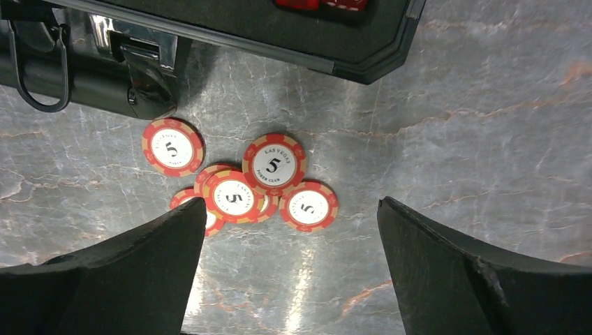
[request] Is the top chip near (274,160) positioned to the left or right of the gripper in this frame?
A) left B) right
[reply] A
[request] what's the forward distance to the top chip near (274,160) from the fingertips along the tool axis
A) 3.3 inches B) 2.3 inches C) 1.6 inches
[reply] C
